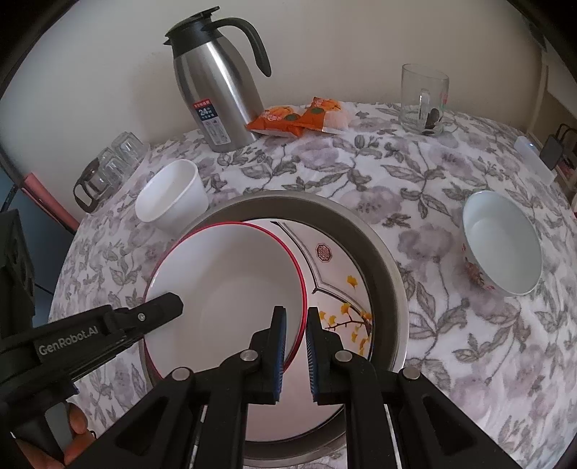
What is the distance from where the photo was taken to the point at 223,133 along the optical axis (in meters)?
0.331

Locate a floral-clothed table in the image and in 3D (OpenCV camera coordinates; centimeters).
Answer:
(450, 361), at (14.6, 9.9, 14.8)

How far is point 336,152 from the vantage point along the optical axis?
0.297 m

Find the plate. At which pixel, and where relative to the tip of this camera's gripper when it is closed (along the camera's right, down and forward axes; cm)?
[335,267], offset (3.2, -2.6, 3.8)

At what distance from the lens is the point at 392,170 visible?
262mm

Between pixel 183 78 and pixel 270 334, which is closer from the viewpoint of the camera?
pixel 270 334

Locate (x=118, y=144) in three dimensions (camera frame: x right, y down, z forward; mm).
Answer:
(-464, -292, 400)

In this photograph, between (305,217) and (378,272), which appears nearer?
(378,272)

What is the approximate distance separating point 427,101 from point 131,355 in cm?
54.0

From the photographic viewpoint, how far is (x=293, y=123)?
0.311 metres

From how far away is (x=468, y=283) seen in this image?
0.174 meters

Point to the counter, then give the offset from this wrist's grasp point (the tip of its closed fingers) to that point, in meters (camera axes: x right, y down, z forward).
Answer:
[450, 343], offset (0.147, 0.047, 0.027)

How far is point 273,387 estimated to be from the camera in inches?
2.57

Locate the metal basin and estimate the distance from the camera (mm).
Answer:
[389, 274], 141 mm

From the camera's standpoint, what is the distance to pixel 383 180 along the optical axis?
0.844 ft

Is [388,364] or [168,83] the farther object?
[168,83]

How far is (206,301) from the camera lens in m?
0.170

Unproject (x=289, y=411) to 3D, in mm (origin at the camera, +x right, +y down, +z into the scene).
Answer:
(-2, 104, 120)

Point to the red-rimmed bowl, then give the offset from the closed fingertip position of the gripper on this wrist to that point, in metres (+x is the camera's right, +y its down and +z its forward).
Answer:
(223, 289), offset (-0.058, -0.008, 0.045)

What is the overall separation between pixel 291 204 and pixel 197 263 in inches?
3.73

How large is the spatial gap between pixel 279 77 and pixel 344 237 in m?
0.421

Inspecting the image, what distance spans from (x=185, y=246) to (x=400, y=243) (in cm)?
20.3
